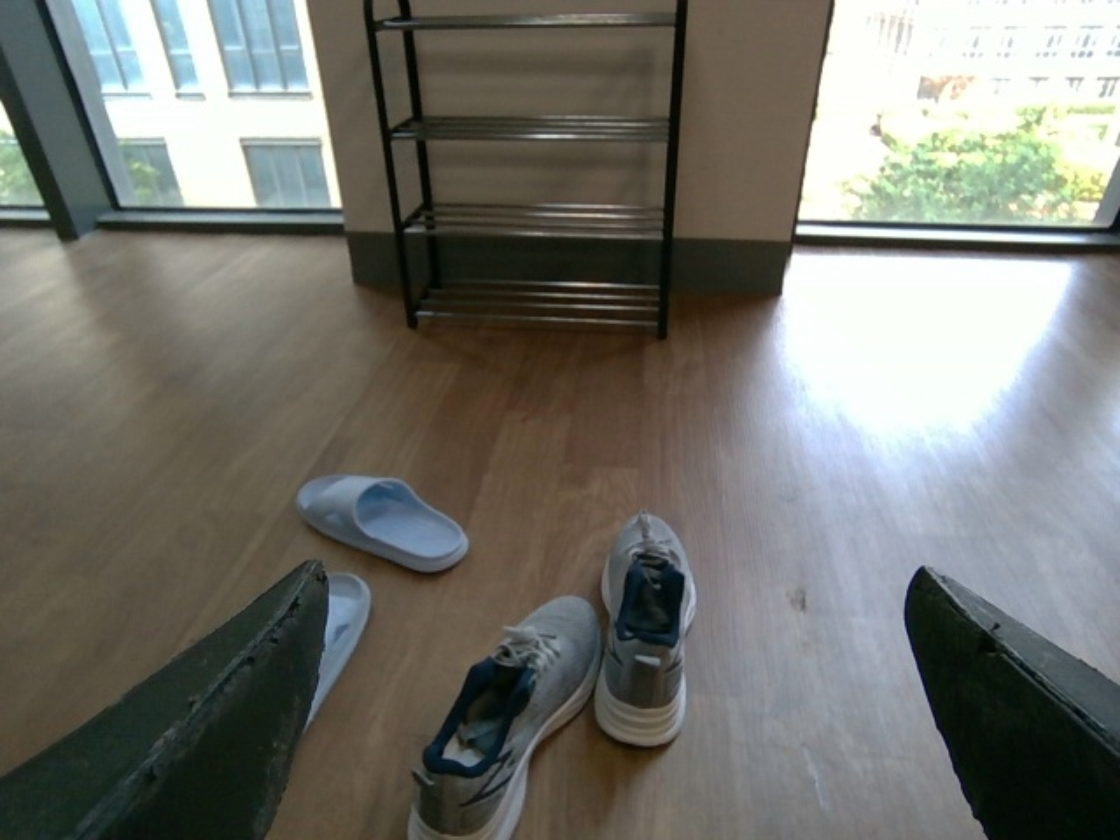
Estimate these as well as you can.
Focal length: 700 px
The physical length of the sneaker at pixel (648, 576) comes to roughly 0.23 metres.
